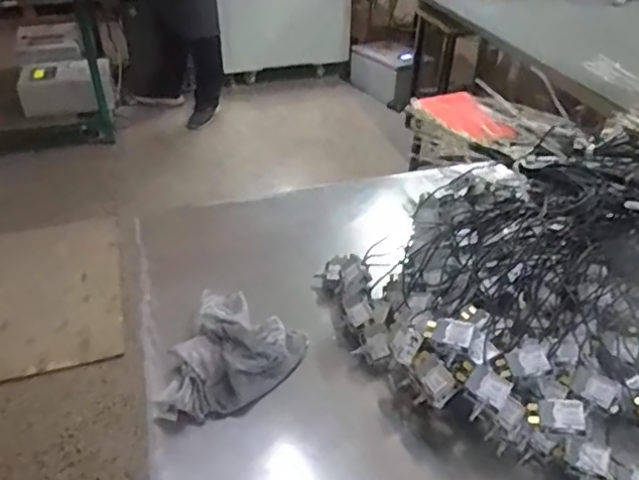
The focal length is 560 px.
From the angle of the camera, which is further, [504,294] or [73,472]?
[73,472]

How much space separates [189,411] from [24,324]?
4.342ft

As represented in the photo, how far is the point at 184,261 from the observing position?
1.09 m

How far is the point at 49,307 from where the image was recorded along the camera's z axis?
1.81 m

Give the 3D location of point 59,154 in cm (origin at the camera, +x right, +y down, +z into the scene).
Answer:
(-122.5, -40.2, 265.9)

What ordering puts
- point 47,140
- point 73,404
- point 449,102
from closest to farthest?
point 73,404
point 449,102
point 47,140

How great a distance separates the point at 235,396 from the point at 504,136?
774mm

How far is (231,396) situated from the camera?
685mm

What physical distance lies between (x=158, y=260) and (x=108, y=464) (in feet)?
2.17

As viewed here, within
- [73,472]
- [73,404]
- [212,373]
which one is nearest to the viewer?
[212,373]

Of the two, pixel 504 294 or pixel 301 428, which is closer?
pixel 301 428

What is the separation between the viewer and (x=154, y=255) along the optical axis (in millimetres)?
1059

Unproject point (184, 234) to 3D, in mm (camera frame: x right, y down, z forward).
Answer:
(-253, -10, 1059)

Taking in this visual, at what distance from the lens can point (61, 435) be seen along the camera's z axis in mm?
1465

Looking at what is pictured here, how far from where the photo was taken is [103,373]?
160.6 centimetres

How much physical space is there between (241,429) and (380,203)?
0.52 meters

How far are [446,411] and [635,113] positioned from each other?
1.02m

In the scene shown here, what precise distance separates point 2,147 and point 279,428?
94.87 inches

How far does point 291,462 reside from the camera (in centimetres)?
61.9

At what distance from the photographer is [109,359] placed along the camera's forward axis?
1.68 meters

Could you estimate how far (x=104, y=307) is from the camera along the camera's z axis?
1855 mm

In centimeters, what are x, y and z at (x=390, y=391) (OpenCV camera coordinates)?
(9.2, 19.6, 72.8)

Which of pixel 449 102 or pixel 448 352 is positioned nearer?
pixel 448 352
